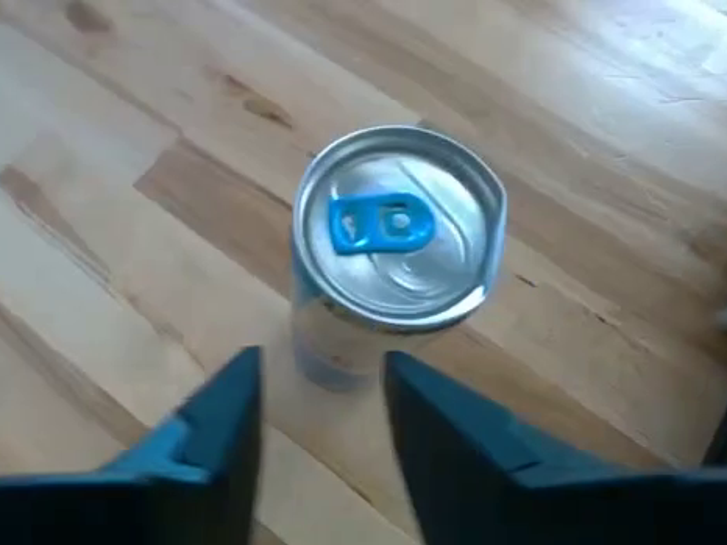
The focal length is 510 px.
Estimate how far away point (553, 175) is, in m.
0.27
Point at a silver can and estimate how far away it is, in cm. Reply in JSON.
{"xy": [381, 247], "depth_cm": 12.7}
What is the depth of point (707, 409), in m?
0.23
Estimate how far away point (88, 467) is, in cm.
23.0
